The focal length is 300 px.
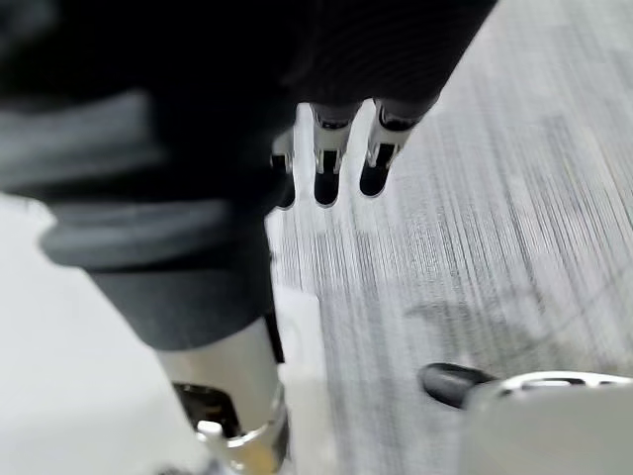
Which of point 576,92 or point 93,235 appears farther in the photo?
point 576,92

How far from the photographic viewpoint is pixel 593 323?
426 mm

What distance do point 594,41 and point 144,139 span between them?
0.785m

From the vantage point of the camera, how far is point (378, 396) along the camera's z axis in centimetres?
55.1

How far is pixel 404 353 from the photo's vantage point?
1.795ft

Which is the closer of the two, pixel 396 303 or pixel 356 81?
pixel 356 81

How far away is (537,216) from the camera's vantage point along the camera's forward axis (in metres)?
0.489

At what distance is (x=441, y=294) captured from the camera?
0.539 m

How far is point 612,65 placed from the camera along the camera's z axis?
0.481 m

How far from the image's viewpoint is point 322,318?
0.643 metres

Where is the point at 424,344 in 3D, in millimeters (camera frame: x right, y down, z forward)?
(216, 172, 533)

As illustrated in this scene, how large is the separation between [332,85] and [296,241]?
2.193ft

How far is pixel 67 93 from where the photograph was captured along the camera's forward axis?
1.83 inches

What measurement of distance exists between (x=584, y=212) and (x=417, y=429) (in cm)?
44.4

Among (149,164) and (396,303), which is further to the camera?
(396,303)

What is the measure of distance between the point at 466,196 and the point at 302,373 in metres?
0.444

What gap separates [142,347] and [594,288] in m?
0.604

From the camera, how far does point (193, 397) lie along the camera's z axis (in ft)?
0.247

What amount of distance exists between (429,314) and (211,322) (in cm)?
54.4

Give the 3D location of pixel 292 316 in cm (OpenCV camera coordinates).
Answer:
(-2.3, 12.1, 54.0)

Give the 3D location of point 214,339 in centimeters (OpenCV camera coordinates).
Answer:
(-2.1, 2.1, 6.9)
